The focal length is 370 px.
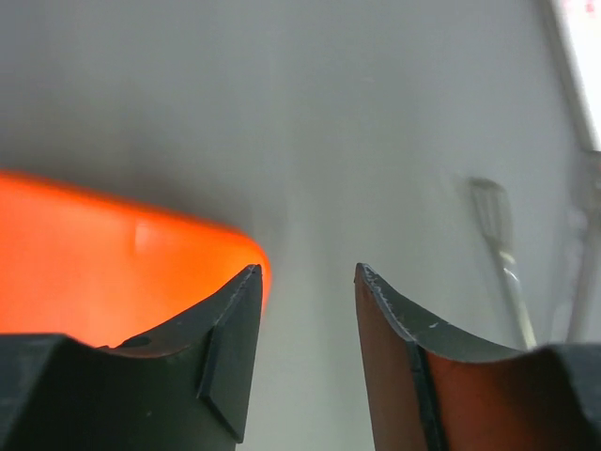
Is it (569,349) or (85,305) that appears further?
(85,305)

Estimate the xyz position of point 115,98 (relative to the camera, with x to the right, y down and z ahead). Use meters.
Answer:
(-0.128, -0.086, 0.245)

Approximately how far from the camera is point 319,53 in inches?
11.09

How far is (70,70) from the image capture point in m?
0.236

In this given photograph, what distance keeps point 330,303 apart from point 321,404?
0.090 m

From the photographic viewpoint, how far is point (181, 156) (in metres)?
0.262

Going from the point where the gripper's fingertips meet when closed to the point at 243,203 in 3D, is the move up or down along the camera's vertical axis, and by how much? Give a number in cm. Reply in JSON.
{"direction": "up", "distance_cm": 3.6}

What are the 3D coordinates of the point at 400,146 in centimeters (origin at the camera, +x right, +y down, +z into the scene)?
(8.0, -6.8, 31.0)

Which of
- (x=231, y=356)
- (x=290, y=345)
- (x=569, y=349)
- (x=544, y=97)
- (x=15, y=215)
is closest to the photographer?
(x=569, y=349)

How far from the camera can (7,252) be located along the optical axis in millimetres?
186

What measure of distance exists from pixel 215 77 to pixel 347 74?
0.338ft

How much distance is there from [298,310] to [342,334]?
0.046 m

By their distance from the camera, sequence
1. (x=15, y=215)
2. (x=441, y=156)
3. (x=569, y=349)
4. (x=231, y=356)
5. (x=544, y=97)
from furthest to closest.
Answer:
(x=544, y=97) → (x=441, y=156) → (x=15, y=215) → (x=231, y=356) → (x=569, y=349)

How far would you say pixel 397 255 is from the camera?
320mm

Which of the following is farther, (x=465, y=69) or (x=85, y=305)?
(x=465, y=69)

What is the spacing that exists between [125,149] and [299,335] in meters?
0.193

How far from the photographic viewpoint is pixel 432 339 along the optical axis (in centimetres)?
7.4

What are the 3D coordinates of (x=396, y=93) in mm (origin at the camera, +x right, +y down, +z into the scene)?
(76, -110, 304)

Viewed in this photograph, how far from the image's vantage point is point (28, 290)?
19.3 centimetres

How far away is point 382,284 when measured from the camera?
0.117m

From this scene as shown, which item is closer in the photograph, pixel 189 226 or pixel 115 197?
pixel 189 226

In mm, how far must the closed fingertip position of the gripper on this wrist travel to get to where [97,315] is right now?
131

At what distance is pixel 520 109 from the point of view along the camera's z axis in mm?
341

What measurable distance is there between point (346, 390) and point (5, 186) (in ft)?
0.933

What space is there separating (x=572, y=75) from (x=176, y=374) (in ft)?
1.425

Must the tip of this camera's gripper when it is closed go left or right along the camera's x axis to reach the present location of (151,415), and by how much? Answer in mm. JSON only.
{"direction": "left", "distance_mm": 25}

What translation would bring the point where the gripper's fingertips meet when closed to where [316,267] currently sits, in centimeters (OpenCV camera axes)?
(0.9, 1.4, 15.1)
